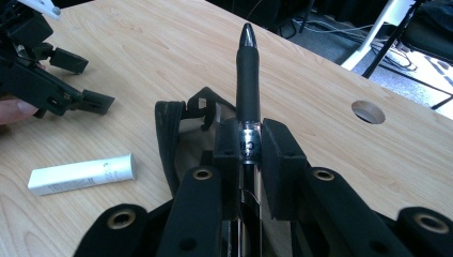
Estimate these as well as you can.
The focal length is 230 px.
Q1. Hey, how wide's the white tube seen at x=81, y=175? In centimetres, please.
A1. 2.3 centimetres

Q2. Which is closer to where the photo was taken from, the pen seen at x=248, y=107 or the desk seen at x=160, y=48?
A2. the pen

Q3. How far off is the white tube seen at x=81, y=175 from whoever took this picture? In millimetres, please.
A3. 215 millimetres

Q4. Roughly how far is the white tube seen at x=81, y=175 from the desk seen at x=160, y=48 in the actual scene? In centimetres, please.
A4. 25.5 centimetres

